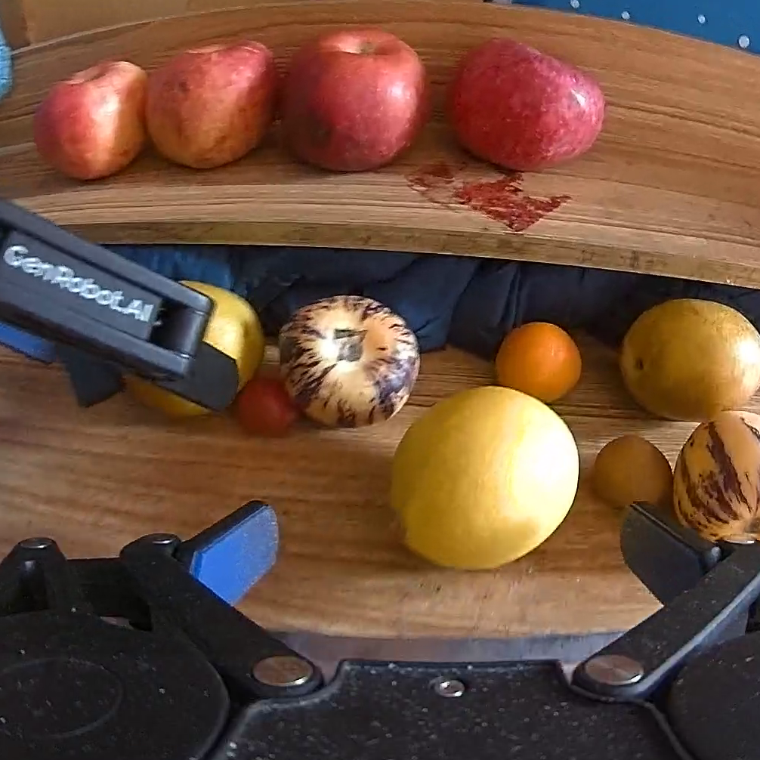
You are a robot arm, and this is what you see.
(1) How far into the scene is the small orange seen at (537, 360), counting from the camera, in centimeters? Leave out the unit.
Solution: 22.3
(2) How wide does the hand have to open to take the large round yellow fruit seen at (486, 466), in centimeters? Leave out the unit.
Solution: 5.8
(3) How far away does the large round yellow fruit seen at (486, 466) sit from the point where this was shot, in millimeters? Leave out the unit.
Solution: 158
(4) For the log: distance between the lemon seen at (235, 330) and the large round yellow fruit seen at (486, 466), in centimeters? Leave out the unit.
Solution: 10.7
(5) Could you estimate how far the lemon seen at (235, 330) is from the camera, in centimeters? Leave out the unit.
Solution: 19.9
